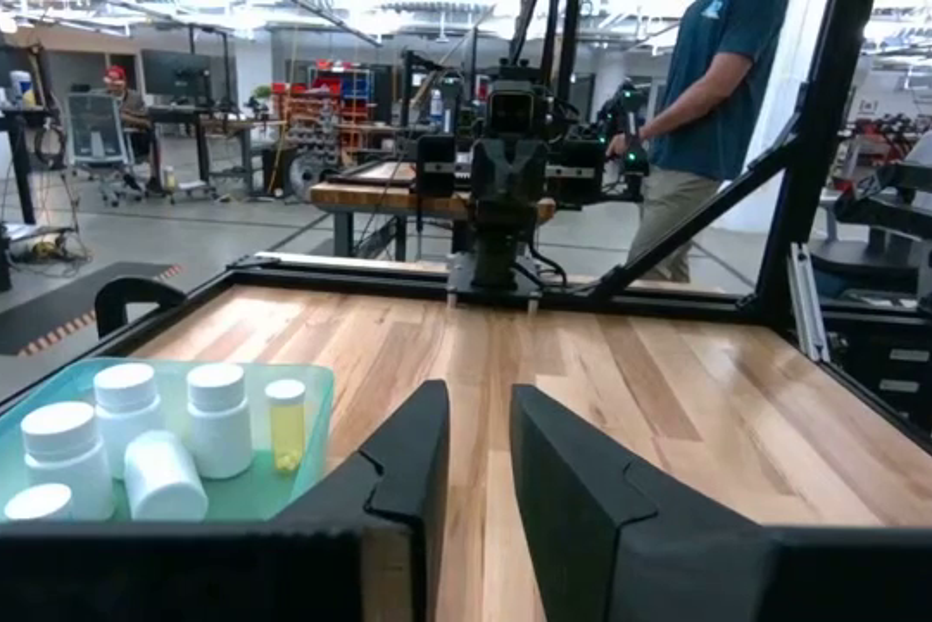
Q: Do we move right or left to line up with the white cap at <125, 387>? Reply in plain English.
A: Left.
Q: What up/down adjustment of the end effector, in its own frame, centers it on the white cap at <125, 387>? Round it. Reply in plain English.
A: You'd move 11 cm down.
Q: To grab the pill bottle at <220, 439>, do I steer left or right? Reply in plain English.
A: From what I can see, left.
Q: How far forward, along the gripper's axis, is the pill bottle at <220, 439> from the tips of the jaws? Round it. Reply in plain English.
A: 22 cm along the approach axis.
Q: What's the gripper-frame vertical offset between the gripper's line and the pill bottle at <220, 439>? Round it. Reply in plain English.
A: Offset is 15 cm down.
